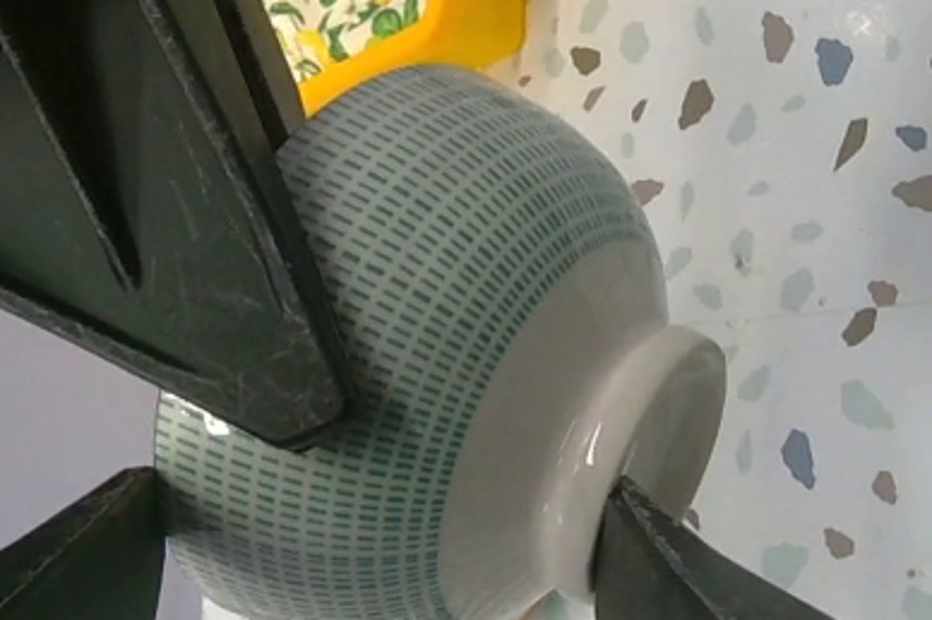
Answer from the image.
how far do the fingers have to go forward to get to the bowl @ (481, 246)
1.5cm
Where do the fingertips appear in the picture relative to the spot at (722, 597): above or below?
above
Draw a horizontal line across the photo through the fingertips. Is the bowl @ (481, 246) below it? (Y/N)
N
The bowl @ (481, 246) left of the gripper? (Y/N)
N
